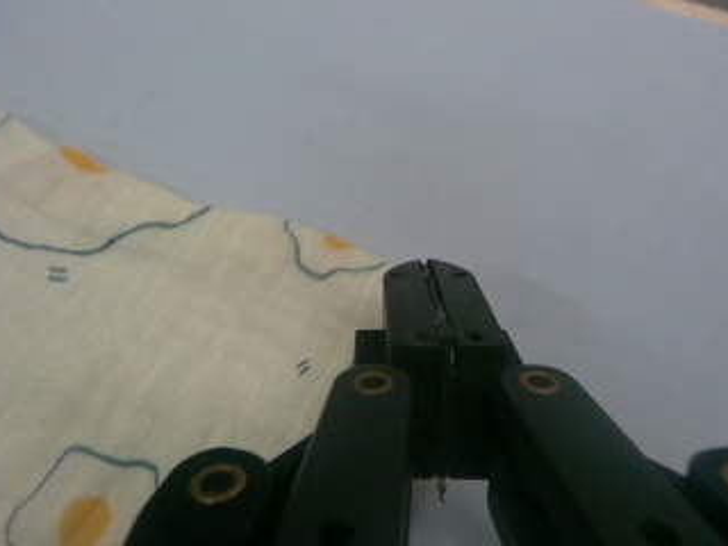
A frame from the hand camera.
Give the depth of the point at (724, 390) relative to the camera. That's 11.1 centimeters.
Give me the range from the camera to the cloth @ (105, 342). 12.9 centimeters.
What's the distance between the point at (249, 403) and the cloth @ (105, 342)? approx 4.2 centimeters
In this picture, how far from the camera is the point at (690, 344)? Close to 11.7 centimeters.
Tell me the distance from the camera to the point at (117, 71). About 17.5 centimeters from the camera.
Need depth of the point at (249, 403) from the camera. Close to 11.9 centimeters.
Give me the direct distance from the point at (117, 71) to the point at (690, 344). Best guess: 19.7 centimeters.
